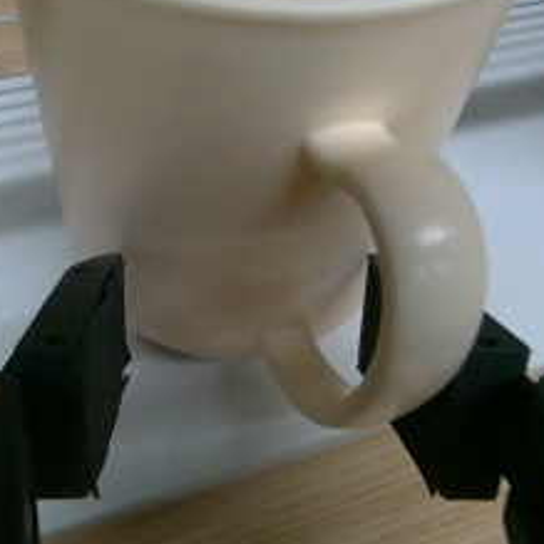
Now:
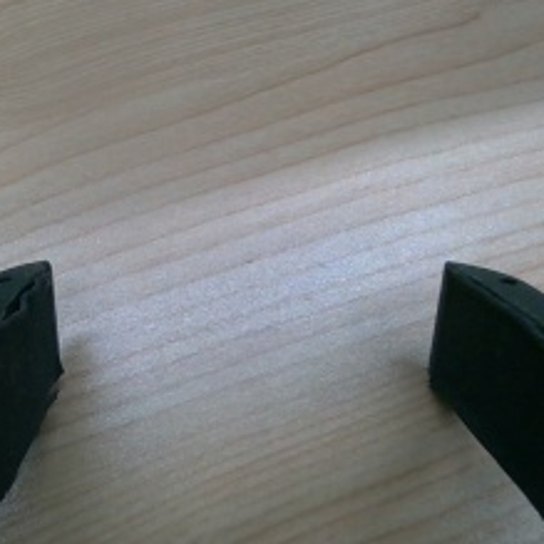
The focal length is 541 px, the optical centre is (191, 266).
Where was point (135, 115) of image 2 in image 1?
out of view
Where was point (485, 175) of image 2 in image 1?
out of view
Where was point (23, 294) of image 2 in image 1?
on the gripper
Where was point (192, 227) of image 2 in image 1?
out of view
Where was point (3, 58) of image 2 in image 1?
out of view
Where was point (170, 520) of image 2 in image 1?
out of view
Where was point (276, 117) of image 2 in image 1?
out of view
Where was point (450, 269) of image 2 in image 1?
on the gripper
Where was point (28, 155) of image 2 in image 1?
out of view
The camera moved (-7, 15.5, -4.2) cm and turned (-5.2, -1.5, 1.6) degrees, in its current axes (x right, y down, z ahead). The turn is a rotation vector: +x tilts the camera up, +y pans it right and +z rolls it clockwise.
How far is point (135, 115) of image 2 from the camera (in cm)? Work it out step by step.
Same point in image 1: out of view, so can't triangulate
Depth by eye ≈ 13.8 cm
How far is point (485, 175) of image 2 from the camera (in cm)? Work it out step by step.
Same point in image 1: out of view, so can't triangulate
Depth by eye ≈ 12.8 cm
